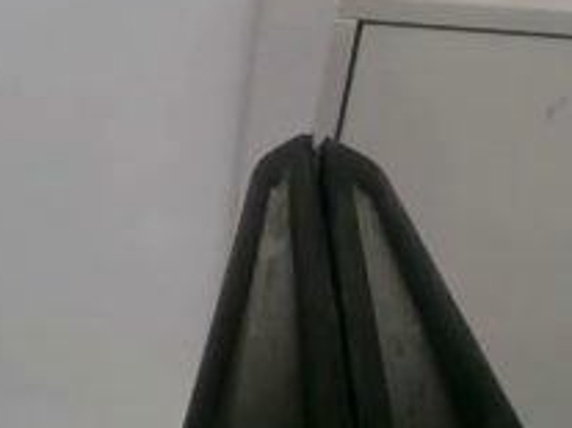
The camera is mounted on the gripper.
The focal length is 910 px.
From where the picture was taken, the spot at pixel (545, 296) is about 468 mm away.
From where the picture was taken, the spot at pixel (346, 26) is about 348 mm away.
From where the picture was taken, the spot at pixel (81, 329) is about 881 mm away.
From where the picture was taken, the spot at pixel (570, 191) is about 421 mm away.
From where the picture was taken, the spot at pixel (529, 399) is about 524 mm away.
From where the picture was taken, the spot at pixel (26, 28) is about 671 mm away.
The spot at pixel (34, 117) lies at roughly 720 mm from the camera.
